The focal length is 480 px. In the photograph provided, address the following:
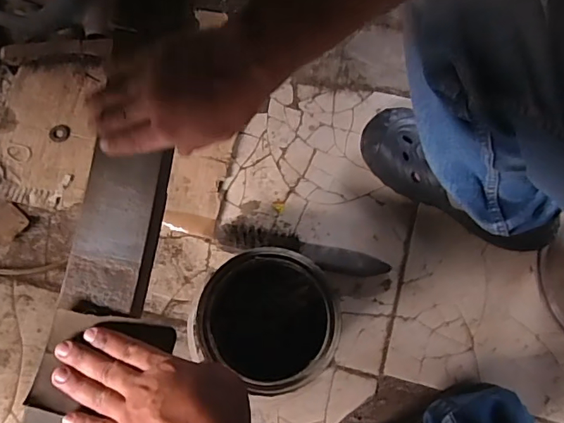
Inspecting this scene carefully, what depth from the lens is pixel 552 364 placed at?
631 millimetres

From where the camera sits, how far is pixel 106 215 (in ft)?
1.41

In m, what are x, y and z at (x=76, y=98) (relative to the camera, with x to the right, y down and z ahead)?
(-0.303, -0.167, 0.715)

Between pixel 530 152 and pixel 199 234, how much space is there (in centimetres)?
43.0

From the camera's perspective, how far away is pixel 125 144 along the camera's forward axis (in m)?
0.39

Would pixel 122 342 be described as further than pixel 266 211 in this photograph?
No

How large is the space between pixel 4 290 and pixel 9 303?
1.9cm

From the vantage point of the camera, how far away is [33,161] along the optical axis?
0.69 m

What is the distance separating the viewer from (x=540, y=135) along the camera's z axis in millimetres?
389

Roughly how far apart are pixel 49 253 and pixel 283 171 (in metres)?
0.35

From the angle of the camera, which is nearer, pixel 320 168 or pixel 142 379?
pixel 142 379

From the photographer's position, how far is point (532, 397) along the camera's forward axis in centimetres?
62.5

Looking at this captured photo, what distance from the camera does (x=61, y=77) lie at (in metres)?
0.73

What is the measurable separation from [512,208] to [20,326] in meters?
0.65

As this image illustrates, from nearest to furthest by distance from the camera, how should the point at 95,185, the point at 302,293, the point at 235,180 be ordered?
the point at 95,185 → the point at 302,293 → the point at 235,180

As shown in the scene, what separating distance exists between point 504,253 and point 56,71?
699mm

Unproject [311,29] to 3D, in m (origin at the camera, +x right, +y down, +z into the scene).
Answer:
(0.019, -0.118, 0.314)

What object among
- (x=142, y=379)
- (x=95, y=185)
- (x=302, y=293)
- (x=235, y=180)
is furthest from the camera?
(x=235, y=180)

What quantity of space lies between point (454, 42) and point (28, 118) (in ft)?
1.99

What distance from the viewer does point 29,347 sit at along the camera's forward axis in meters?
0.65

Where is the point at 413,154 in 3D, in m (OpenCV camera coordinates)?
(0.176, -0.076, 0.646)

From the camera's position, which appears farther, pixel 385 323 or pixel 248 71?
pixel 385 323

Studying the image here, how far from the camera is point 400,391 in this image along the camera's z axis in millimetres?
641
